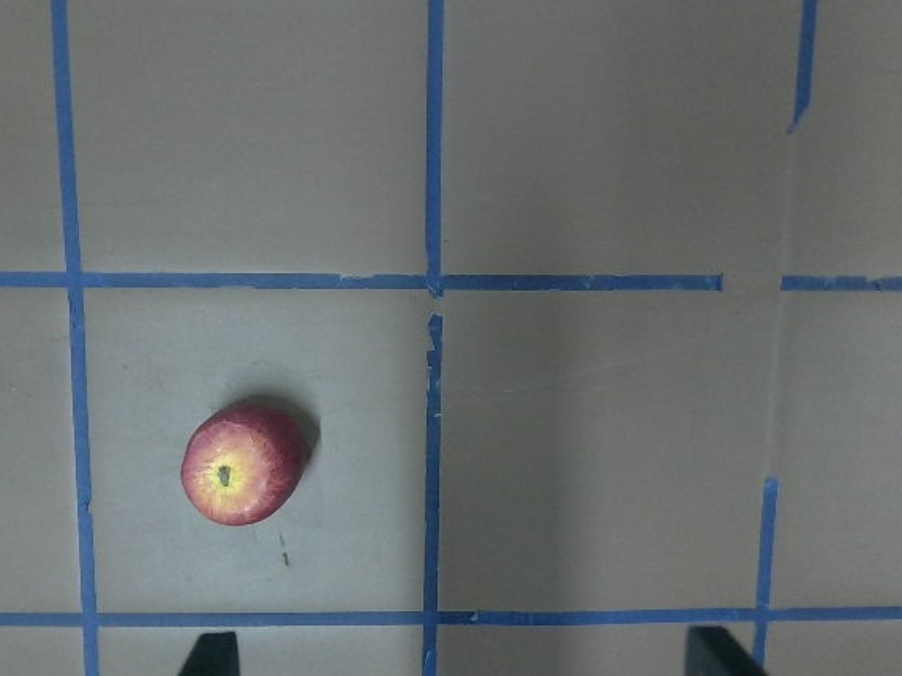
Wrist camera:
- Dragging the red apple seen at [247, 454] to the right in the image: toward the centre or away from the centre?
- Toward the centre
- If the right half of the photo were blacked out, could you still see the red apple?
- Yes
